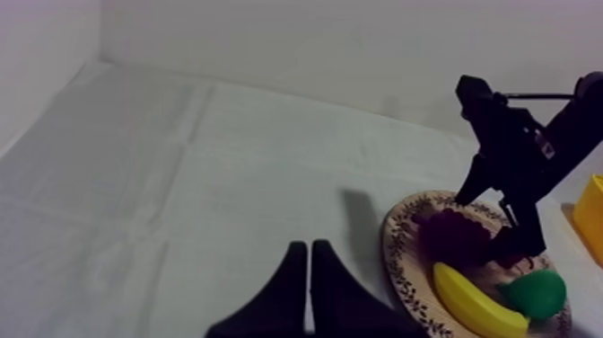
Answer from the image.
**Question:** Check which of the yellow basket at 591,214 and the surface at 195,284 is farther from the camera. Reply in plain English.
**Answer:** Comparing the yellow basket at 591,214 with the surface at 195,284, the object at greater depth is the yellow basket at 591,214.

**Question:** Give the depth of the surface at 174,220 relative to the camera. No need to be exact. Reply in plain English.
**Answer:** The depth of the surface at 174,220 is 35 cm.

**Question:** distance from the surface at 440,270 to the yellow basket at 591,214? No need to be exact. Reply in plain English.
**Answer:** Going straight from the surface at 440,270 to the yellow basket at 591,214 covers 51 cm.

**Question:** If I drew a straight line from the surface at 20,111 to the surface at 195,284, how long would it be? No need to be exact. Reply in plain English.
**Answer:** The vector from the surface at 20,111 to the surface at 195,284 has a length of 37 cm.

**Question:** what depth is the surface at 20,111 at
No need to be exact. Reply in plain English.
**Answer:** The depth of the surface at 20,111 is 37 cm.

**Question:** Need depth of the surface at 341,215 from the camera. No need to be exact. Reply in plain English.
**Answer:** Looking through the camera, the surface at 341,215 is about 43 cm away.

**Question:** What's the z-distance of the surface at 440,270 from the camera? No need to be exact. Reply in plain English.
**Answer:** The distance between the lens and the surface at 440,270 is 36 cm.

